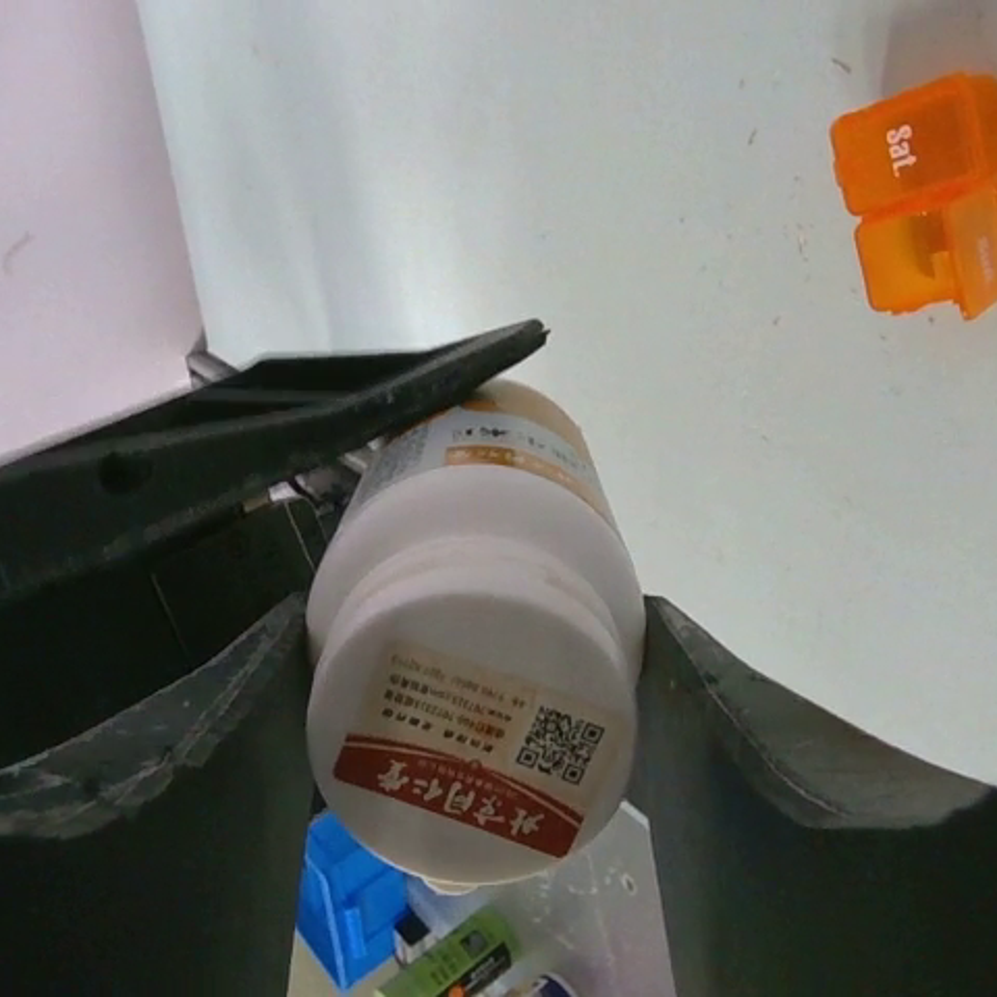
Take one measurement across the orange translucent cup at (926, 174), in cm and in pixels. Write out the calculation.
Physical size ~ 5.7 cm
Edge pixels: (913, 88), (947, 302)
Size in pixels = sqrt((947 - 913)**2 + (302 - 88)**2) = 217 px
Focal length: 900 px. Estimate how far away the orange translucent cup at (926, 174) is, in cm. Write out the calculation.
Distance from the camera = focal length * physical size / size in pixels = 900 * 5.7 / 217 = 23.6 cm
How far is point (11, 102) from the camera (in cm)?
64.4
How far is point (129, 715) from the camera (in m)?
0.091
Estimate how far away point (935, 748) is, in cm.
33.3
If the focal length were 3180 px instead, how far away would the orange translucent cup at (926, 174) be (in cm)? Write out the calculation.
Distance from the camera = focal length * physical size / size in pixels = 3180 * 5.7 / 217 = 83.5 cm
